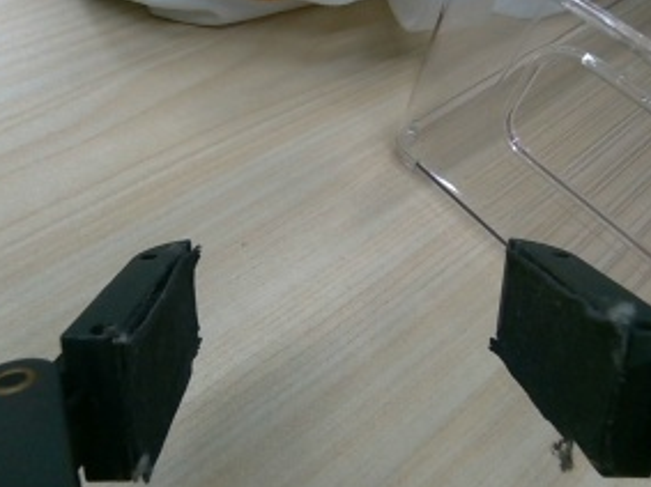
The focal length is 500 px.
So how far is the surface at (217, 327) from the surface at (633, 253)? In meters, please. Tell me briefly.

roughly 0.142 meters

Which one is closer up, the surface at (573, 469) or the surface at (376, 244)? Tell me briefly.

Should be the surface at (573, 469).

Work out how much farther the surface at (58, 102) lies from the camera than the surface at (217, 327) does. In meters, please. Tell me briefly.

I'd say 0.035 meters.

Looking at this photo, what's the depth of the surface at (633, 253)? In meters, please. Tell me briefly.

Roughly 0.173 meters from the viewpoint.

In this picture, how far from the camera is the surface at (378, 327)? In meters, please. Tell me briefly.

About 0.147 meters from the camera.

Is the camera more than 0.07 meters away from the surface at (387, 263)? Reply YES or NO.

YES

